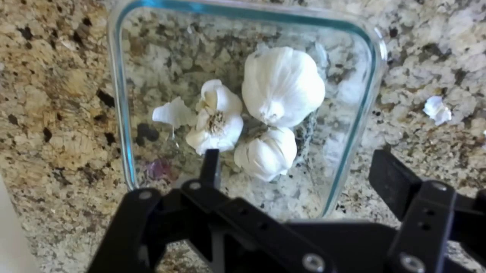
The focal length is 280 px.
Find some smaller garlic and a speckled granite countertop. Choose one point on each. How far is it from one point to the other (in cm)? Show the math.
Smaller garlic: pixel (267, 153), depth ≈ 21.6 cm
Speckled granite countertop: pixel (56, 152), depth ≈ 29.6 cm
Offset across the image ≈ 21.8 cm
Depth offset = 29.6 - 21.6 = 8.0 cm
Total distance = √(offset across the image² + depth offset²) = √(21.8² + 8.0²) = 23.2 cm
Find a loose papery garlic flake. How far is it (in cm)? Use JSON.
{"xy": [174, 113], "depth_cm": 25.0}
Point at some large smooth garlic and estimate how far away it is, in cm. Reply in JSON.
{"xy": [283, 89], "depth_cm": 19.0}
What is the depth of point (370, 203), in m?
0.278
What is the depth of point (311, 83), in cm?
19.0
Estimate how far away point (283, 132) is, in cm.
22.7
